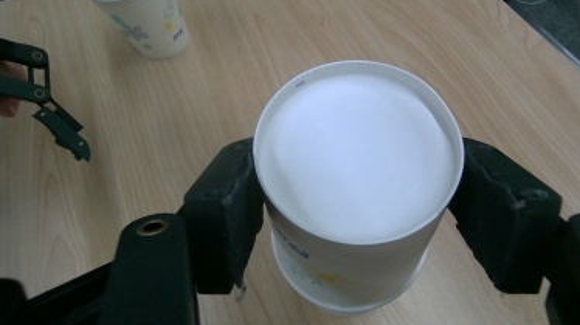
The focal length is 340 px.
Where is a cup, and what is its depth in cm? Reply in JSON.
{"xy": [359, 144], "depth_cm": 8.9}
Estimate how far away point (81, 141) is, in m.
0.213
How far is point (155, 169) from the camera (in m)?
0.282
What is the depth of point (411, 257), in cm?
9.0
